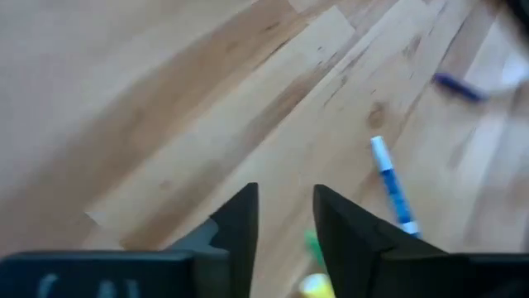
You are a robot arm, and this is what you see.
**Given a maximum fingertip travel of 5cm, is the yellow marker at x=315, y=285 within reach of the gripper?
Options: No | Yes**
No

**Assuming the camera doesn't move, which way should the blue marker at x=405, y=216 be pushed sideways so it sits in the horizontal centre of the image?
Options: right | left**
left

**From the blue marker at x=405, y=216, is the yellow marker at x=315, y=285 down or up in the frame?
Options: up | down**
down

